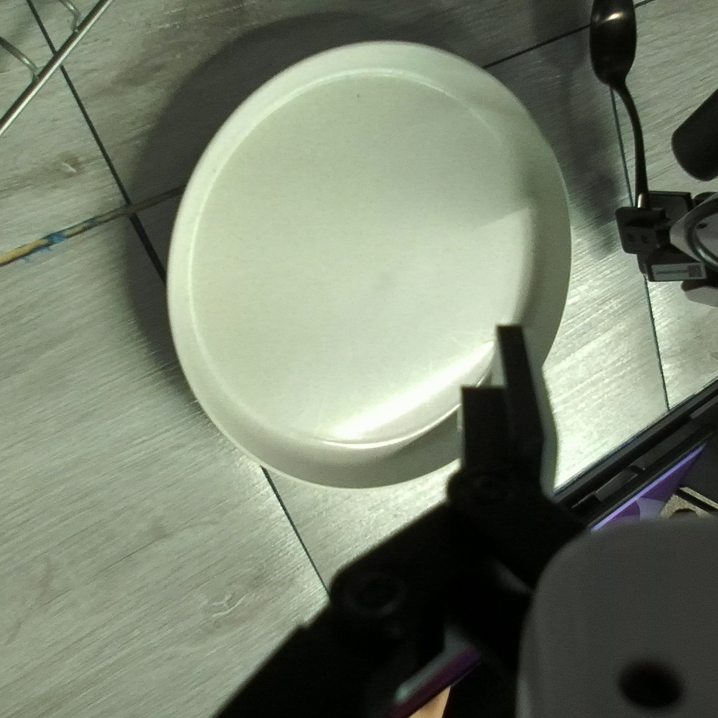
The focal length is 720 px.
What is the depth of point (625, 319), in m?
0.542
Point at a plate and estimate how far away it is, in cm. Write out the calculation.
Pixel: (372, 235)
Opposite edges: (220, 428), (511, 94)
Span in the image = sqrt((511 - 220)^2 + (428 - 94)^2) = 443 px
Actual span ≈ 25.1 cm
Depth = focal length * actual span / span in the image = 720 * 25.1 / 443 = 40.8 cm
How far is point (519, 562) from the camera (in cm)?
9.4
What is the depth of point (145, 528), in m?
0.390
